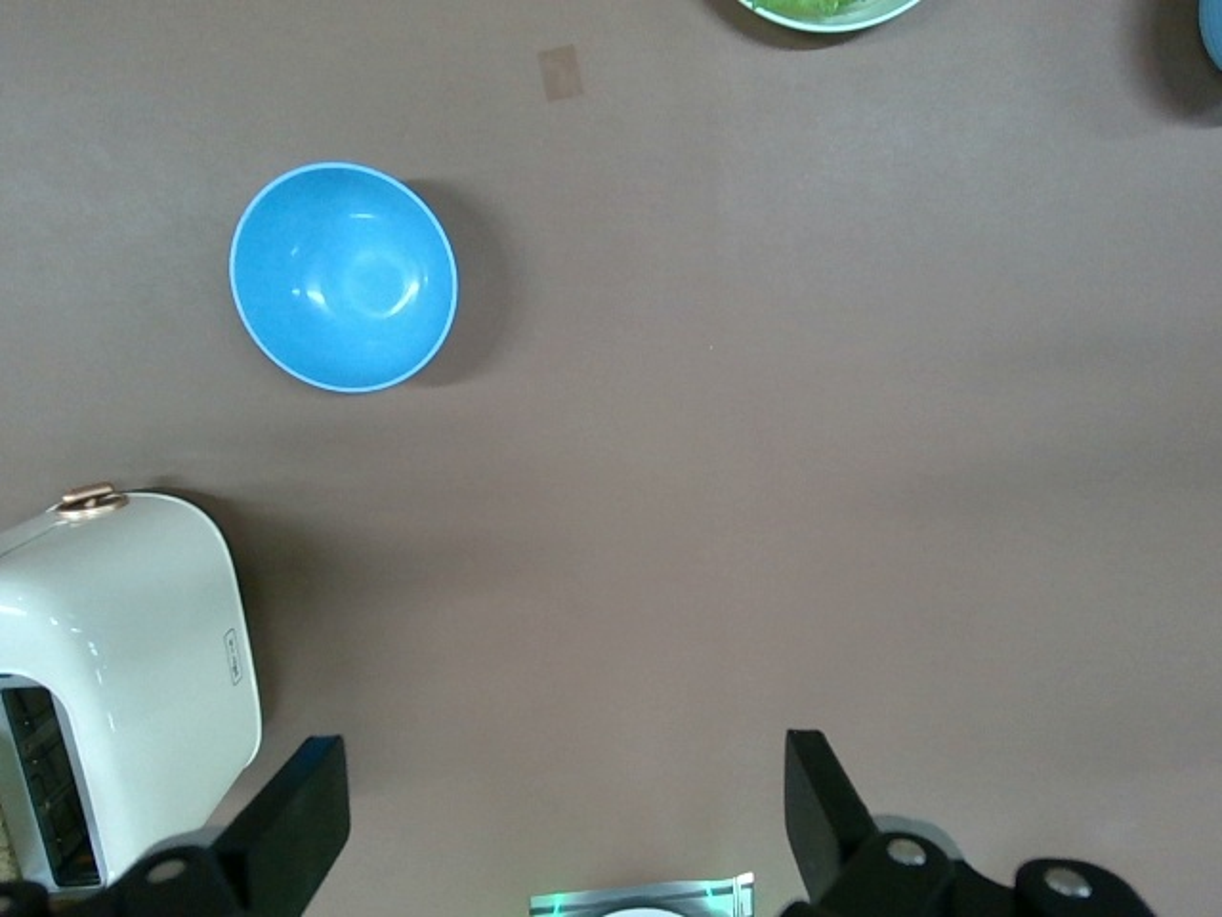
Q1. Which way should a virtual pan shift the view, right or left, so that the white toaster drifts toward the edge?
A1. Right

Q2. Moving the blue bowl near x=340, y=258 the greatest distance sideways to touch a side border, which border, right or left, would it touch?
A2. Right

